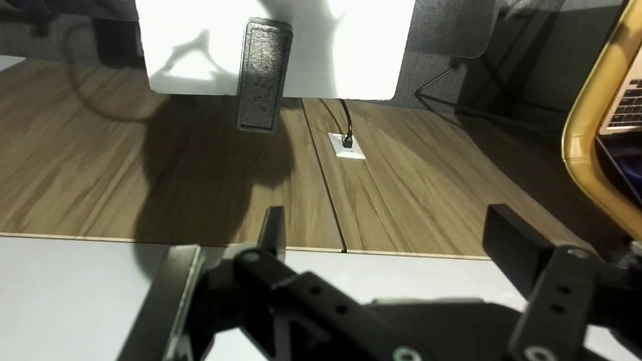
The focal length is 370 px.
[request] Measure the width of the dark eraser-like block from the image. In centimetres, please. Say it as you would aloud.
[reply] five centimetres
[request] Is the dark eraser-like block farther from the camera than the plugged wall socket, or is it the other way around?
[reply] the plugged wall socket
[request] The white board — depth in centimetres? Say it as you would aloud.
[reply] forty-five centimetres
[request] longest dimension the dark eraser-like block
In centimetres, please. Say it as you would aloud.
[reply] thirteen centimetres
